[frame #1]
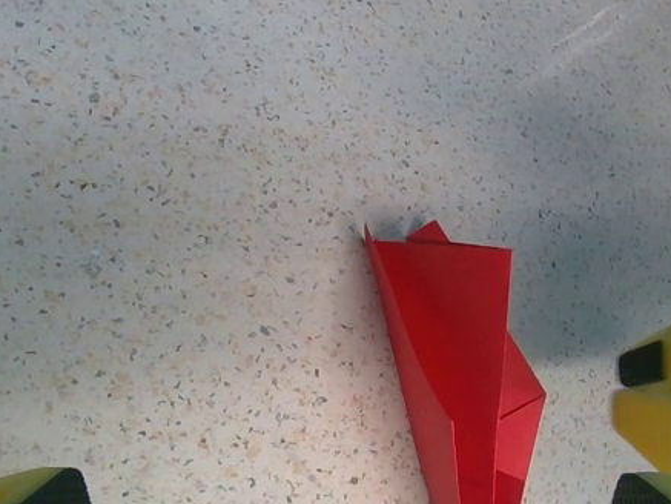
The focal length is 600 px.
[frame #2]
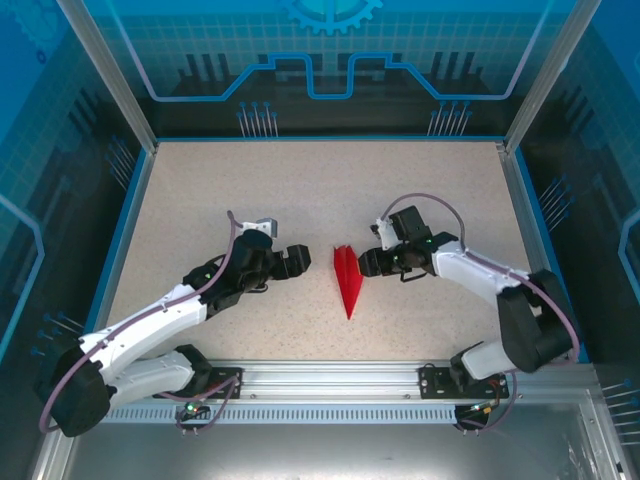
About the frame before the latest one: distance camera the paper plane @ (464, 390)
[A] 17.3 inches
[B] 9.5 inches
[B]
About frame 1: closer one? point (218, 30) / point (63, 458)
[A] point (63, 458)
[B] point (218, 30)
[A]
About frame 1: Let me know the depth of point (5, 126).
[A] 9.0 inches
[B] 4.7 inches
[A]
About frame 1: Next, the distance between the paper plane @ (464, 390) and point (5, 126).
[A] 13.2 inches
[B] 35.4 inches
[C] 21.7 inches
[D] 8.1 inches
[D]
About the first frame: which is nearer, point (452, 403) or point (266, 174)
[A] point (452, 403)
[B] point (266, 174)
[A]
